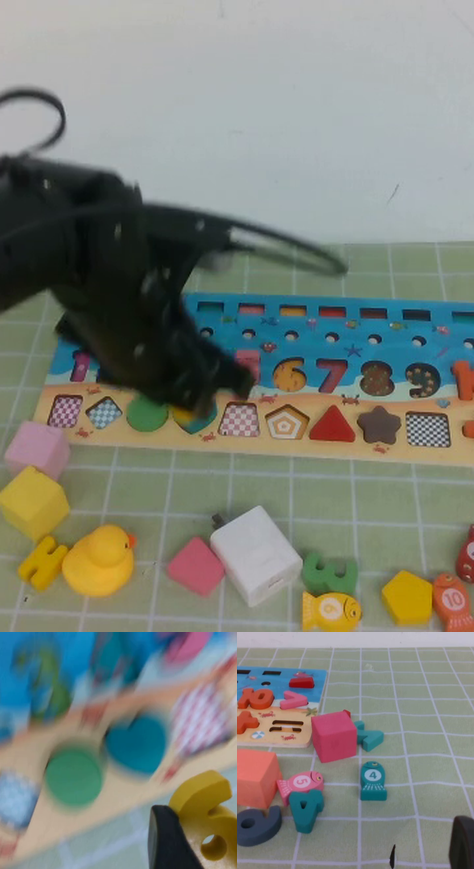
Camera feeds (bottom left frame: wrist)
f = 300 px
<question>I need the width of the green circle at (73, 776).
[1] 2 centimeters
[2] 4 centimeters</question>
<answer>2</answer>
